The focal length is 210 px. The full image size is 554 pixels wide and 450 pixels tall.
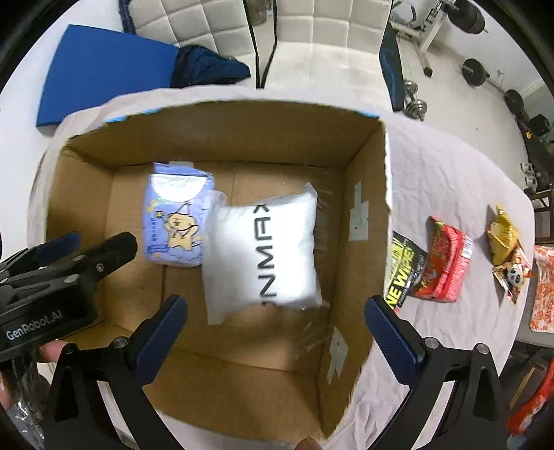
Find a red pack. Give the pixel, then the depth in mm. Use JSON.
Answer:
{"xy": [443, 259], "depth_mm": 189}

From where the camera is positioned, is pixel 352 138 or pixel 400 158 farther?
pixel 400 158

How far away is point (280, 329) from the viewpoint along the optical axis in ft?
0.709

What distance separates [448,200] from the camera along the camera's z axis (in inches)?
7.99

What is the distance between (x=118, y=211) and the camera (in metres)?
0.237

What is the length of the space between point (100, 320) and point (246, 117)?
0.333m

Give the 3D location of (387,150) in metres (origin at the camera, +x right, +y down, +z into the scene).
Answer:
(0.070, -0.053, 0.111)

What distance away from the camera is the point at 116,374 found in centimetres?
4.6

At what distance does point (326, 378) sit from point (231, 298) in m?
0.123

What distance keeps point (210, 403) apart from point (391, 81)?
1366 mm

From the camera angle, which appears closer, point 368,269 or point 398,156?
point 368,269

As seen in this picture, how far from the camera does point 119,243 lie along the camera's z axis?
10.6 cm

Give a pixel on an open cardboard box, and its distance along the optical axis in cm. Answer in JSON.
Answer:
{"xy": [367, 214], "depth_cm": 14.5}

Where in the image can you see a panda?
(507, 249)

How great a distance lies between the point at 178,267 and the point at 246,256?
11.7 centimetres

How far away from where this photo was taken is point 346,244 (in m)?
0.188

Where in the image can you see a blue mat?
(100, 69)

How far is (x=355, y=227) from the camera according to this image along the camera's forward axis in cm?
17.0

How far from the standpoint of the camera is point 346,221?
197 mm

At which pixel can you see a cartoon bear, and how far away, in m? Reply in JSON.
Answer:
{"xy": [176, 218], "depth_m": 0.192}

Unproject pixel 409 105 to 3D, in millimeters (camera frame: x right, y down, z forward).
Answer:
(758, -732, 852)

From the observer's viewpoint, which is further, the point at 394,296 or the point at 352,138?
the point at 394,296
